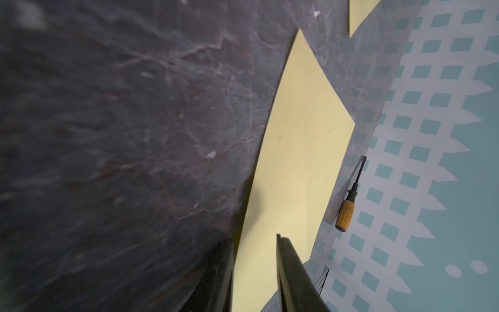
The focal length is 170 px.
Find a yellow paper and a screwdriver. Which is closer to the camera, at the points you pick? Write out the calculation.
Yellow paper: at (310, 125), depth ≈ 13.1 cm
Screwdriver: at (345, 213), depth ≈ 32.4 cm
Depths: 13.1 < 32.4
Answer: yellow paper
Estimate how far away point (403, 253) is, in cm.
38.4
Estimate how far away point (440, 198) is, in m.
0.364
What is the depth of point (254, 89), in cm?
7.7
